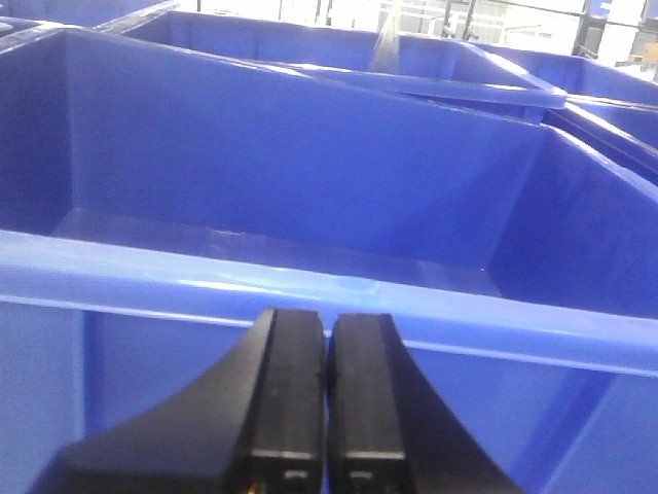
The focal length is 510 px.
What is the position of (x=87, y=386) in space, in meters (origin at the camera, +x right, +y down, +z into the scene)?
(-0.091, 0.064, 0.202)

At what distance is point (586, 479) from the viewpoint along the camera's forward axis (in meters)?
0.234

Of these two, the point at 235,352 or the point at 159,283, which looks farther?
the point at 159,283

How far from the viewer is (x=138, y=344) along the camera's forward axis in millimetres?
194

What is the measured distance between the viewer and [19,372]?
0.193 m

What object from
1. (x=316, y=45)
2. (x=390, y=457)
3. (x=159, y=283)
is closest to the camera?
(x=390, y=457)

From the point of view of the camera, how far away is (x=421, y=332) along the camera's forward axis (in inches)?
7.19

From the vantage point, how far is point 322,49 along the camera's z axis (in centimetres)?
81.4

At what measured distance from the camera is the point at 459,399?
0.711 ft

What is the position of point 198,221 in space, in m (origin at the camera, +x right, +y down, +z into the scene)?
(-0.116, -0.003, 0.499)

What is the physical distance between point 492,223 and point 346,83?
0.208 m

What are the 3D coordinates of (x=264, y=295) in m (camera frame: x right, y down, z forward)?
(-0.018, 0.025, 0.175)

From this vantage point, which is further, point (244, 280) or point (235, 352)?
point (244, 280)

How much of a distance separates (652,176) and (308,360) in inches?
15.97

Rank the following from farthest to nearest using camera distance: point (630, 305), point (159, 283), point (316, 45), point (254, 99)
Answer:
1. point (316, 45)
2. point (254, 99)
3. point (630, 305)
4. point (159, 283)

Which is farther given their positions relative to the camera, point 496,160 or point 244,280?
point 496,160

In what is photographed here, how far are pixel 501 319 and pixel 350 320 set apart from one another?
0.100m

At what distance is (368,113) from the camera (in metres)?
0.464

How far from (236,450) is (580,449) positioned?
0.213m

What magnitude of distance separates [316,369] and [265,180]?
1.324 feet

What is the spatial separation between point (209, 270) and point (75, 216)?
1.158 feet

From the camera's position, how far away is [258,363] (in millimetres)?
92

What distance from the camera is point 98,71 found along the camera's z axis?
0.439 metres
